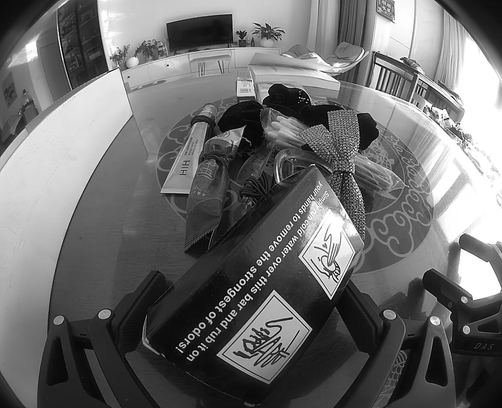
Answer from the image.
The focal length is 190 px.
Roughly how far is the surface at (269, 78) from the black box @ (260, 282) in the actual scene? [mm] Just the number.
409
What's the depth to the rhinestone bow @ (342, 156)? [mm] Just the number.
100
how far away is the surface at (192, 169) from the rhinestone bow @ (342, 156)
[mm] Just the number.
120
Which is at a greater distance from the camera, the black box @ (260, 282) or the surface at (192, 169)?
surface at (192, 169)
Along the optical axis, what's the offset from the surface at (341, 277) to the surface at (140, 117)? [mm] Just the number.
180
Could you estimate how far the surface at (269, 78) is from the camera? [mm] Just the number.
324
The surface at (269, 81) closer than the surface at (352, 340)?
no
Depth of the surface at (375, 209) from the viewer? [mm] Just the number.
144
